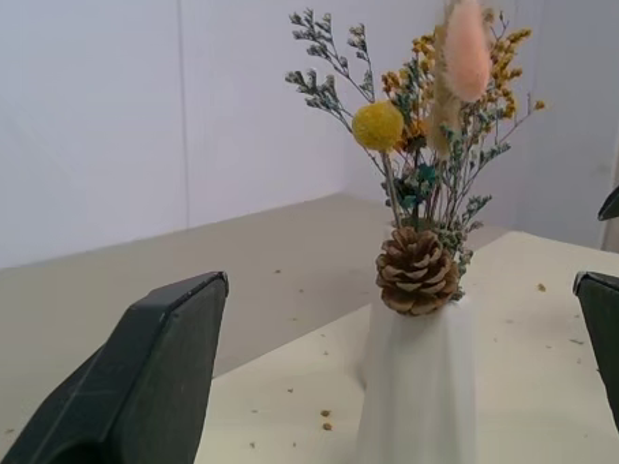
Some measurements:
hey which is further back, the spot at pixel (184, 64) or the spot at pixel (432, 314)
The spot at pixel (184, 64).
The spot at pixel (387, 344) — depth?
Roughly 26 centimetres.
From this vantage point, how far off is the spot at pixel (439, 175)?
Roughly 25 centimetres.
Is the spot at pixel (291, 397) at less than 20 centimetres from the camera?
Nope.
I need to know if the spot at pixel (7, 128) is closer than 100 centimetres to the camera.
Yep.
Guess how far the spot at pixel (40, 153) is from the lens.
Roughly 68 centimetres.
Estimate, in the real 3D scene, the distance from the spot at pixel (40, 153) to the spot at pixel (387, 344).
Roughly 58 centimetres.
